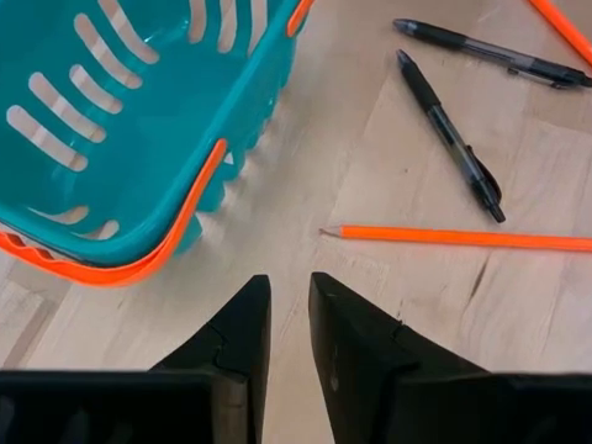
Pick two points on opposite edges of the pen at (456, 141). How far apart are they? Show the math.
Actual span: about 13.9 cm
Edges: (402, 51), (504, 219)
Span in pixels = sqrt((504 - 402)^2 + (219 - 51)^2) = 197 px
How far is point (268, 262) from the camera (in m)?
0.259
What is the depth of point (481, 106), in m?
0.276
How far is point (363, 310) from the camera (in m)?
0.081
